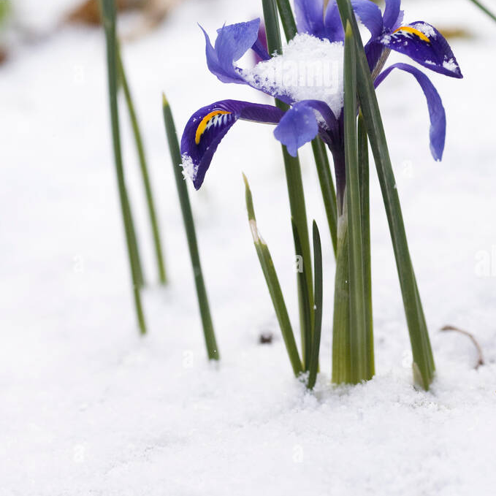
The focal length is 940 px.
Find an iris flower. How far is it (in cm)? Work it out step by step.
Location: (315, 72)
Opposite edges: (185, 127), (435, 30)
Span in the image = √((435 - 185)² + (127 - 30)²) = 268 px
True span ≈ 6.4 cm
Depth = focal length × true span / span in the image = 940 × 6.4 / 268 = 22.4 cm
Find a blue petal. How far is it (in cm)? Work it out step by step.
Location: (215, 130)
Opposite edges: (182, 158), (255, 103)
Span in the image = √((255 - 182)² + (158 - 103)²) = 91 px
True span ≈ 2.2 cm
Depth = focal length × true span / span in the image = 940 × 2.2 / 91 = 22.7 cm
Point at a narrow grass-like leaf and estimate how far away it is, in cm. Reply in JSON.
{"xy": [285, 155], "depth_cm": 24.3}
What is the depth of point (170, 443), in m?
0.249
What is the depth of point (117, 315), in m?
0.318
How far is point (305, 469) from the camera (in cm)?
22.7
